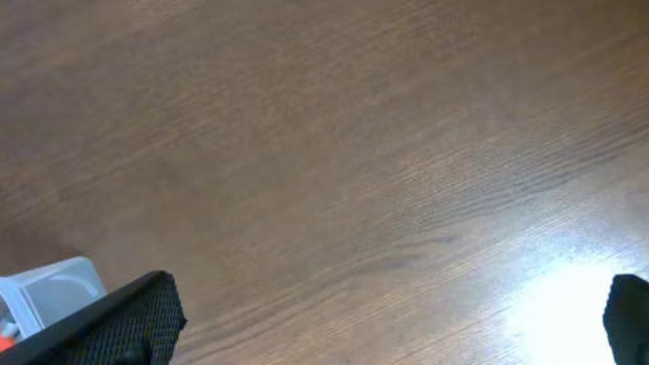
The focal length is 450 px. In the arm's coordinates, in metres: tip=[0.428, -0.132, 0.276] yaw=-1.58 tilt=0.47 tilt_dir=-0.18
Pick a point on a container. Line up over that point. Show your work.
Container: pixel (30, 298)
Spot straight below the gripper: (362, 184)
Error right in the image ≈ -0.213 m
Error up in the image ≈ -0.066 m
Image right, in the arm's axes = (cos(yaw), sin(yaw)) = (cos(-1.58), sin(-1.58)) = (-0.009, -1.000)
Image up, in the arm's axes = (-sin(yaw), cos(yaw)) = (1.000, -0.009)
Move = error right × image right + error up × image up = -0.213 × (-0.009, -1.000) + (-0.066) × (1.000, -0.009) = (-0.064, 0.214) m
Target = tip + move = (0.428, -0.132) + (-0.064, 0.214) = (0.364, 0.082) m
Distance to move = √((-0.064)² + 0.214²) = 0.223 m
Lined up to begin with (within 0.02 m)? 0.223 ≥ 0.02, so no
